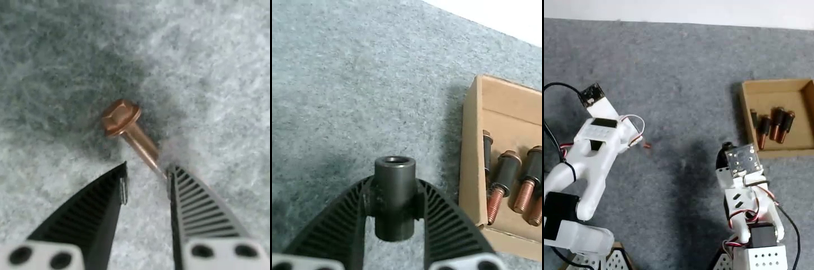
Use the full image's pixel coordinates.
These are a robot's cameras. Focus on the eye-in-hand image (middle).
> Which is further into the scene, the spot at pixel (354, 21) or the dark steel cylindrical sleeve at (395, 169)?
That would be the spot at pixel (354, 21).
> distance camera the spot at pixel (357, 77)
26 cm, roughly.
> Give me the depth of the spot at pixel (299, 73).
I'd say 24 cm.
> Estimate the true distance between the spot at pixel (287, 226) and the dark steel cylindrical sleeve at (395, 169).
10 cm or so.
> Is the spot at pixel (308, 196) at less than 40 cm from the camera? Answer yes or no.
Yes.
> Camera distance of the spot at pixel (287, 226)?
About 16 cm.
